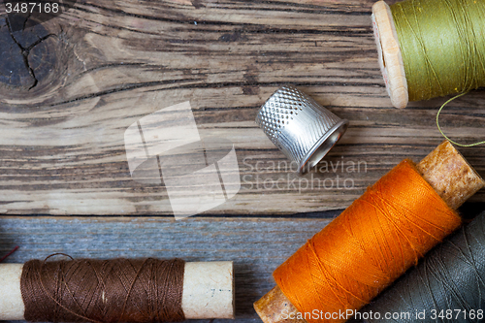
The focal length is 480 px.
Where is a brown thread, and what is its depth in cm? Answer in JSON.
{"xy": [104, 290], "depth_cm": 13.5}
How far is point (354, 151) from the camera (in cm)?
14.6
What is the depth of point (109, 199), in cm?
14.8
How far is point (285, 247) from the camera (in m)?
0.147
